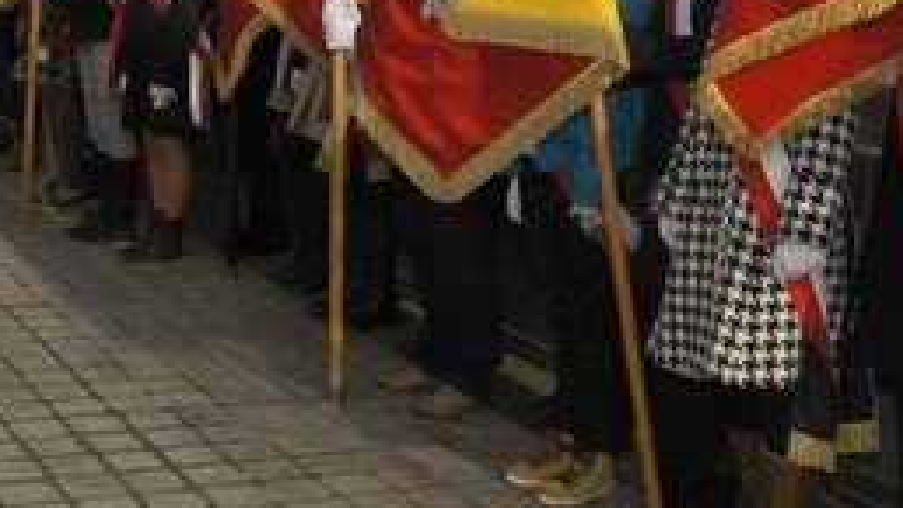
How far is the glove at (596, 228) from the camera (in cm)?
415.0
